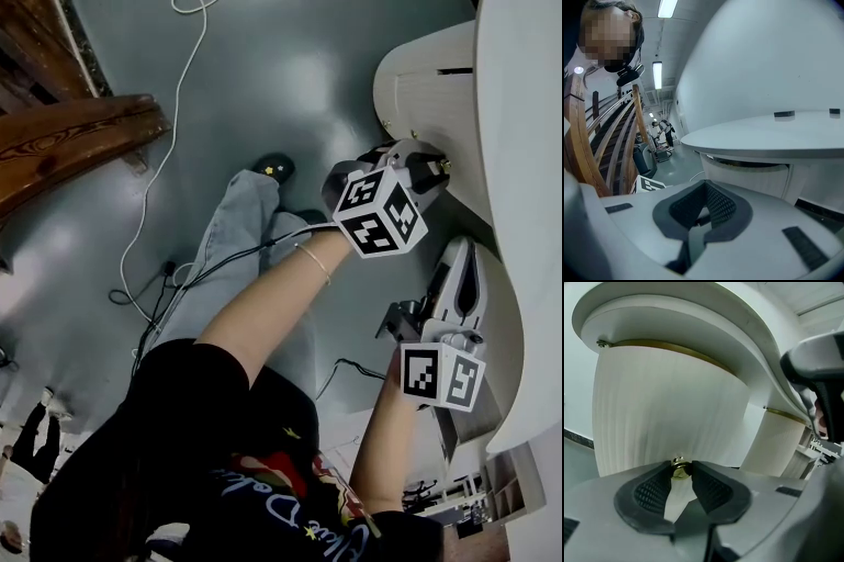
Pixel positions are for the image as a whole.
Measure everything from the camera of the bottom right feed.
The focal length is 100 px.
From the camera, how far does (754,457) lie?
0.664 meters

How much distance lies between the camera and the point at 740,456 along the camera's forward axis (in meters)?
1.014

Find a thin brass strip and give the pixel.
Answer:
(669, 347)

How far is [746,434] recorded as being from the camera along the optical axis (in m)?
0.937

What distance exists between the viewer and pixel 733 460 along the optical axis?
1.001m

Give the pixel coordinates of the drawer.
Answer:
[668,402]

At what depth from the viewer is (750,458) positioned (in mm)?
686

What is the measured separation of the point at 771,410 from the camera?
602mm
